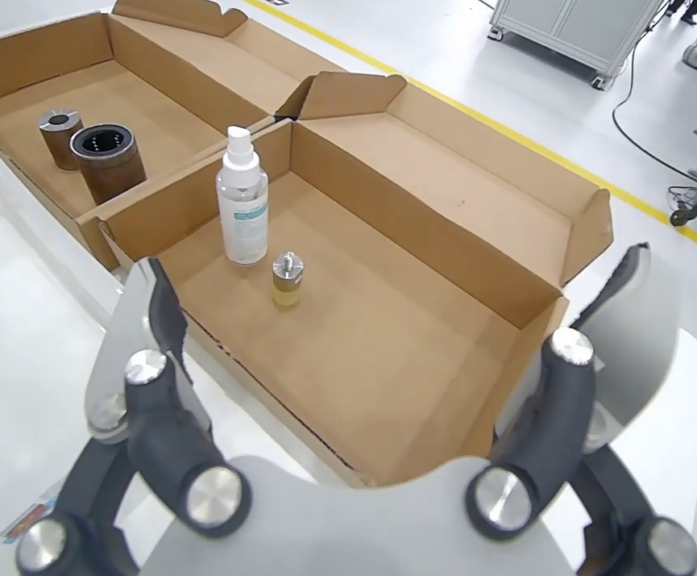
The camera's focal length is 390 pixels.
Pixel x=649, y=418 vs pixel x=509, y=93: is the first one nearer the camera?
A: No
B: Yes
Answer: B
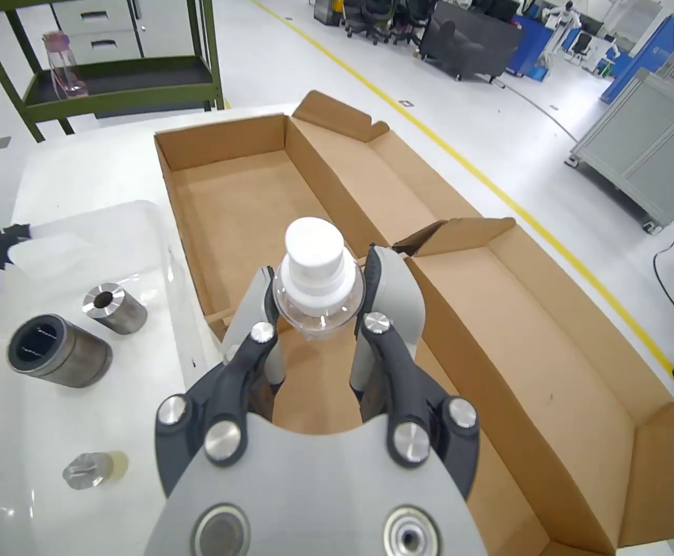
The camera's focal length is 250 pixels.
Pixel x=492, y=333 vs pixel x=126, y=30: is the first one nearer the camera?
A: Yes
B: No
Answer: A
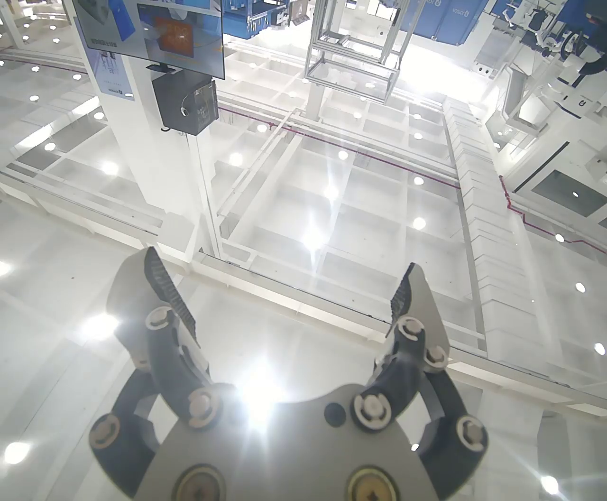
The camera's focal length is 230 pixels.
Pixel x=532, y=201 vs pixel x=530, y=361: is the first one nearer the camera?
A: Yes
B: No
Answer: B
